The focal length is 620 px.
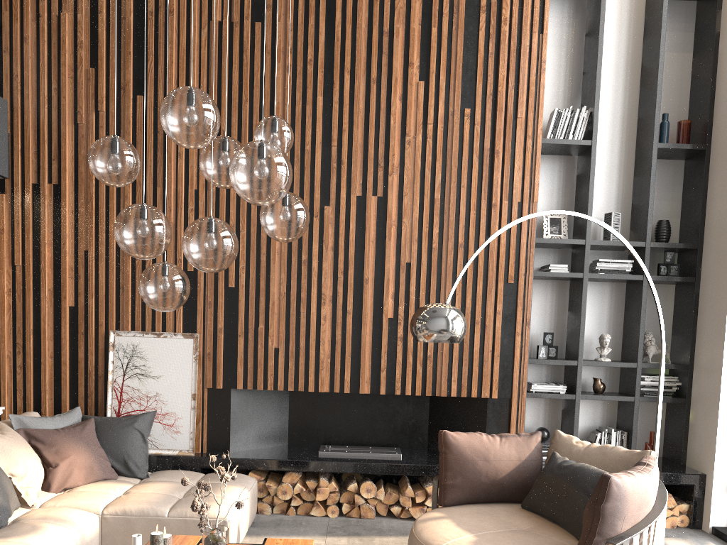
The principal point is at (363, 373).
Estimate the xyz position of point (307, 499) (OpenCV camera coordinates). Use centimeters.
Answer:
(-46, 103, 510)

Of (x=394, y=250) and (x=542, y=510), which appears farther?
(x=394, y=250)

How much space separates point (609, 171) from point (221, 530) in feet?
15.2

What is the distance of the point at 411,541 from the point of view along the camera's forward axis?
367 cm

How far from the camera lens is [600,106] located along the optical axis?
5470mm

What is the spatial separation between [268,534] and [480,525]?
5.58 feet

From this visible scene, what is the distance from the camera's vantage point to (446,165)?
5031mm

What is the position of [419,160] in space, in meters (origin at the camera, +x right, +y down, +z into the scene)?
(0.45, -1.71, 5.00)

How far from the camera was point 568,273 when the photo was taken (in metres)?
5.25

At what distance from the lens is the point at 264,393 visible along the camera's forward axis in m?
5.43

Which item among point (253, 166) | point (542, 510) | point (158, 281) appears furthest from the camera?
point (542, 510)

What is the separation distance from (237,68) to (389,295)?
2164 millimetres

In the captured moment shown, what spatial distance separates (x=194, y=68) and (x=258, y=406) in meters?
2.78

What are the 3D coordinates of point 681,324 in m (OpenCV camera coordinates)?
(2.80, -0.43, 5.46)

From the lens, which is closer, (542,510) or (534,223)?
(542,510)

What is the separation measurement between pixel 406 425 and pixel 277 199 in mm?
3561

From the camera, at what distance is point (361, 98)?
4981 mm

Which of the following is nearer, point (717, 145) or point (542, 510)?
point (542, 510)

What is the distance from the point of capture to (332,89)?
4.98 m

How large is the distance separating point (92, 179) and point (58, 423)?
1.98 meters

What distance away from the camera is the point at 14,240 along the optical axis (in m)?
5.06

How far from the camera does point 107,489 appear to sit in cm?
425

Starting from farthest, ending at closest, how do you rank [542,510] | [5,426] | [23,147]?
[23,147] > [5,426] > [542,510]
